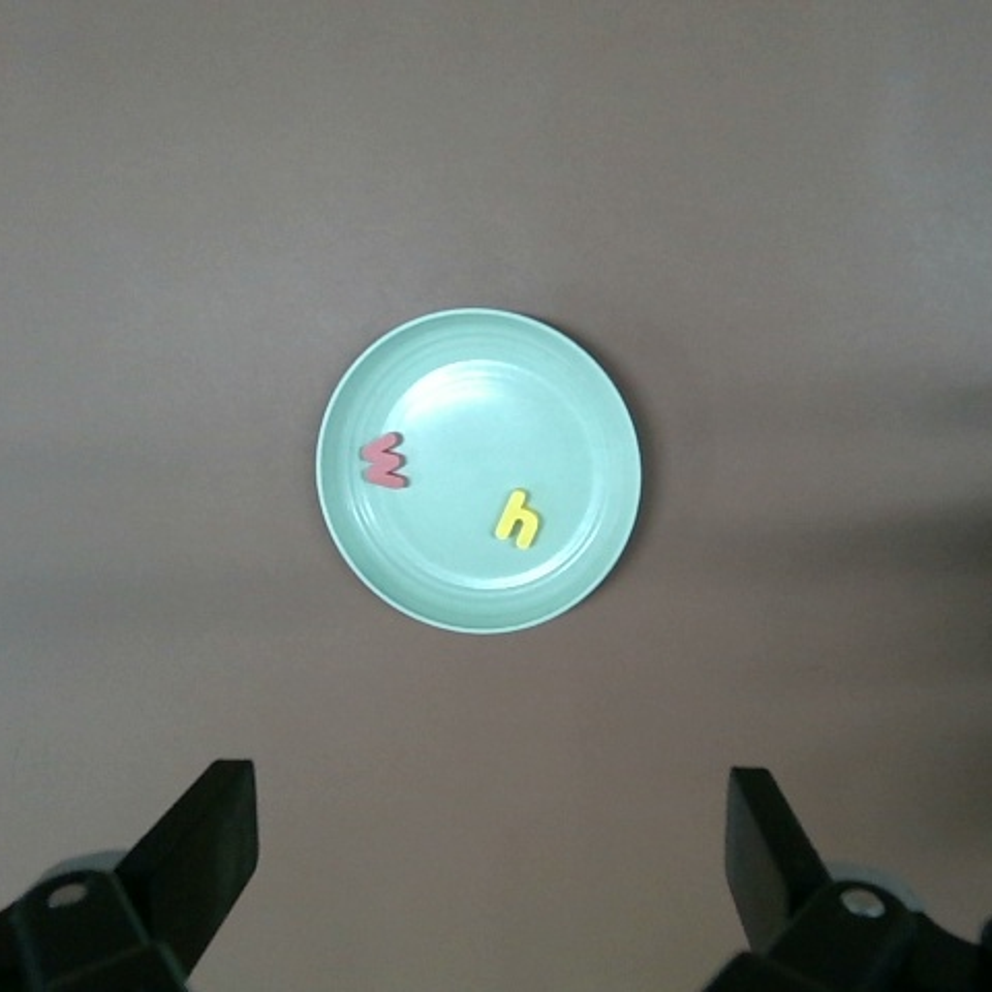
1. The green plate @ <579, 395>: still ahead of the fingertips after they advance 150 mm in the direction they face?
yes
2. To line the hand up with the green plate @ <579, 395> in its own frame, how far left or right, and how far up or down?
1.2 in to the right / 3.9 in up
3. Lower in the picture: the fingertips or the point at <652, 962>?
the point at <652, 962>
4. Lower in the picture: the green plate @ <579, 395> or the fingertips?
the fingertips
